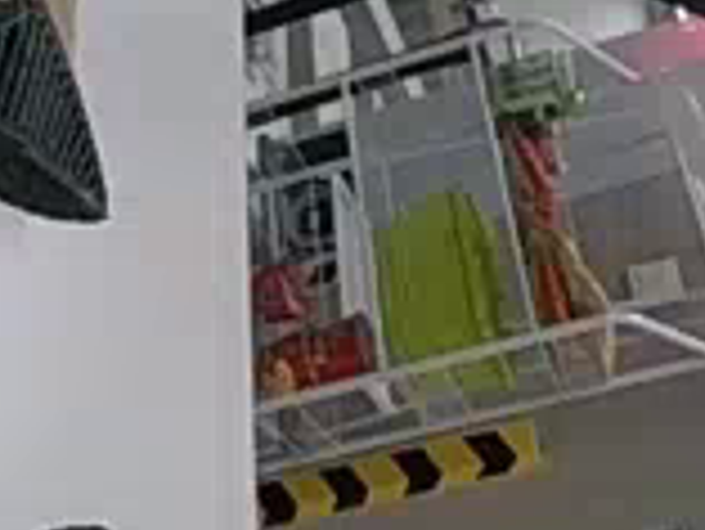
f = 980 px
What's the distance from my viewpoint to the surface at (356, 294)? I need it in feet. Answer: Roughly 6.9 ft.
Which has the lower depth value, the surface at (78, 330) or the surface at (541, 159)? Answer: The surface at (78, 330).
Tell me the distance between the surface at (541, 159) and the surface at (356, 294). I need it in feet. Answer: Roughly 1.6 ft.
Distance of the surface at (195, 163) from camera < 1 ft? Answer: No.
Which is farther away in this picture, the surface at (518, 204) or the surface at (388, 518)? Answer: The surface at (388, 518).
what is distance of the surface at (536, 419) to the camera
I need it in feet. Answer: Roughly 7.6 ft.
